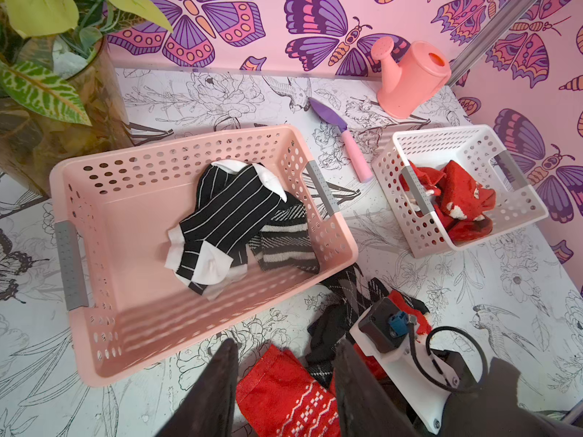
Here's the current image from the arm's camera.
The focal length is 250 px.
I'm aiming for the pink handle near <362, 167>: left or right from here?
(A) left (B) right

B

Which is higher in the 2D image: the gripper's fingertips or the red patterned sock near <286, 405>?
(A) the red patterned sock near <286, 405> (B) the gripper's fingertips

B

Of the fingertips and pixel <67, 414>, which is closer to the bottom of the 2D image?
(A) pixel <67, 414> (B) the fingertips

A

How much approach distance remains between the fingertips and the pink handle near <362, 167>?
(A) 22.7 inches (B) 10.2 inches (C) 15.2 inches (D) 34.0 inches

C

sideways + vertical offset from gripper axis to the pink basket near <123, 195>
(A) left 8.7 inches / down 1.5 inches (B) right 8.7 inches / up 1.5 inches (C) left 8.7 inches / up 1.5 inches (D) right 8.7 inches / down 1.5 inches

A

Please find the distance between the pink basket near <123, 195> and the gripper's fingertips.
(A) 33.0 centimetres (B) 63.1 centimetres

A

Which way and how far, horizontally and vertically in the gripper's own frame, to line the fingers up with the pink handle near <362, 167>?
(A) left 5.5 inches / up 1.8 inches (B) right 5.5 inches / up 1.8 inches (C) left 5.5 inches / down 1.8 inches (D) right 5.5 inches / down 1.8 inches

D

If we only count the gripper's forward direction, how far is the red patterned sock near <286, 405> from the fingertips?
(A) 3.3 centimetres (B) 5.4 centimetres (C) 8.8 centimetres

C

